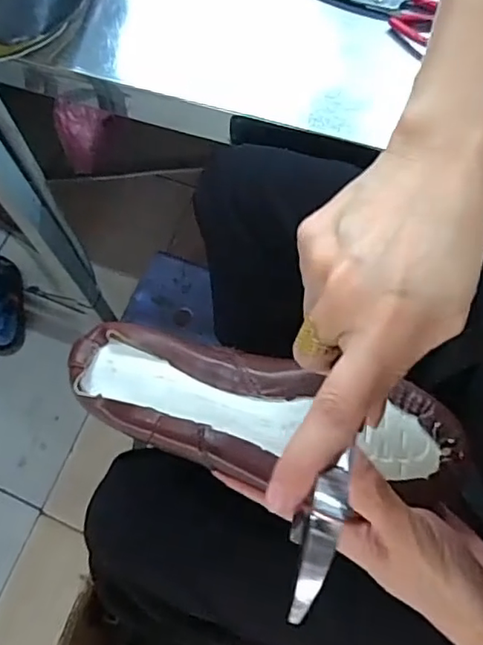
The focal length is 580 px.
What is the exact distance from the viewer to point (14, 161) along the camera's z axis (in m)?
0.60

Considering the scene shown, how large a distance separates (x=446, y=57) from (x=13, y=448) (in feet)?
3.96

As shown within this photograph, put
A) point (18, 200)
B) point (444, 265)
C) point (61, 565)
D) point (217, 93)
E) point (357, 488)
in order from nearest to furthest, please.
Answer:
point (444, 265) → point (357, 488) → point (18, 200) → point (217, 93) → point (61, 565)

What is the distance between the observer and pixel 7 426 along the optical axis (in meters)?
1.26

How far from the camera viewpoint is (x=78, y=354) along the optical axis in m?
0.36

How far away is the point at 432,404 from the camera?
35.4 cm

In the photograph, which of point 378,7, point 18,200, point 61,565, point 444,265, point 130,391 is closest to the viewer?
point 444,265

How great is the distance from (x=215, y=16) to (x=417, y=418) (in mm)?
599

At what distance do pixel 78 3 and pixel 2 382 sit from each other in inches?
36.09

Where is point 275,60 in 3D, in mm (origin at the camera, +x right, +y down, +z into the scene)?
(44, -338, 706)

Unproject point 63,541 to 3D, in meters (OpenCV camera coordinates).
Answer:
(-0.355, 0.425, 1.208)

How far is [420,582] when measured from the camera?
12.61 inches

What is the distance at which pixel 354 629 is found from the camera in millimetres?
458

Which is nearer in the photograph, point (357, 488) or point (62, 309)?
point (357, 488)

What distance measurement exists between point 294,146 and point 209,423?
329mm

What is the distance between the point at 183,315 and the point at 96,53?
54.6 cm

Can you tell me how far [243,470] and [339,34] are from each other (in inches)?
20.31

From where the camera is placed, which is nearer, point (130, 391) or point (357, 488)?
point (357, 488)

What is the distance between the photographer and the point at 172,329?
3.473 ft

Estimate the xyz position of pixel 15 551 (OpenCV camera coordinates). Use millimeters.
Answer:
(-449, 444, 1201)

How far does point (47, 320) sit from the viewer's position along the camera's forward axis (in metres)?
1.33

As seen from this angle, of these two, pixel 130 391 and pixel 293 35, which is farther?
pixel 293 35

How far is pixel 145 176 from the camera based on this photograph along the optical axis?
1478 mm
